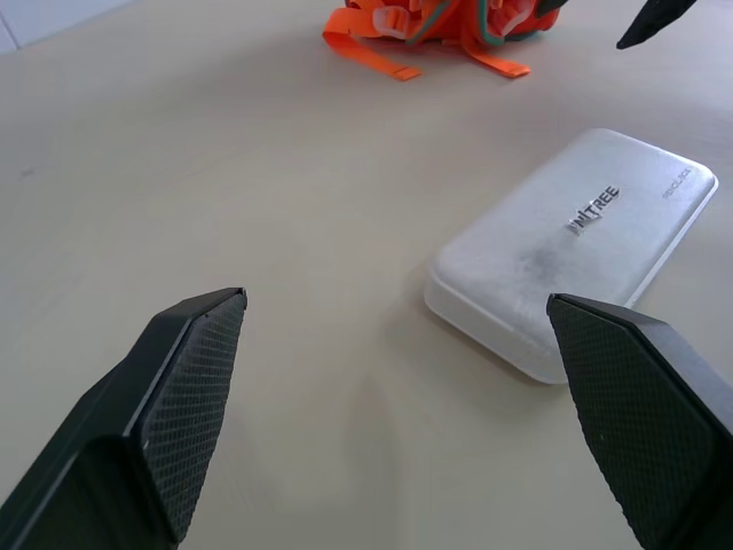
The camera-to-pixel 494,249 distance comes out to 19.3 centimeters.
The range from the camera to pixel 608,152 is 24.2 centimeters.
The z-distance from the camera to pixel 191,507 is 7.1 centimeters.
